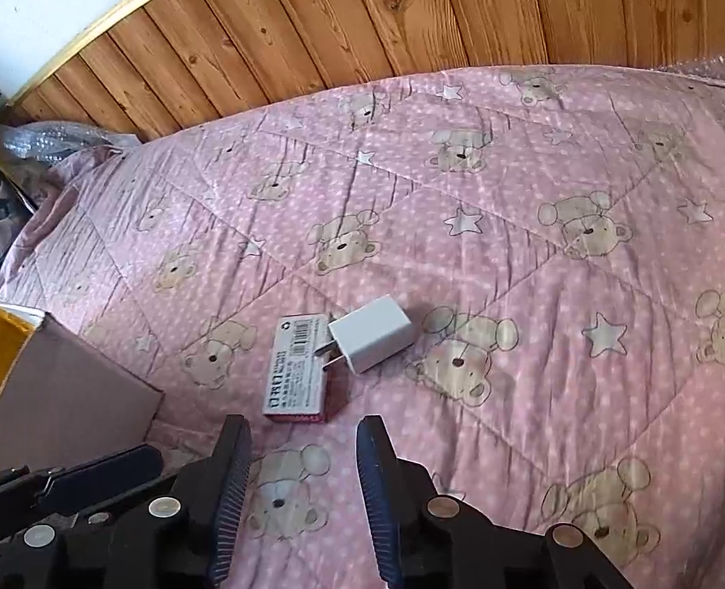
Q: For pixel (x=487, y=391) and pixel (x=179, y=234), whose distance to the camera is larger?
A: Pixel (x=179, y=234), by depth.
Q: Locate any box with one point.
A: (x=297, y=368)
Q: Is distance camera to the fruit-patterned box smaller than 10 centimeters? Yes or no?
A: I can't see the fruit-patterned box here.
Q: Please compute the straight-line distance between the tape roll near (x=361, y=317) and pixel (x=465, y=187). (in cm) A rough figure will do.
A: I don't see a tape roll.
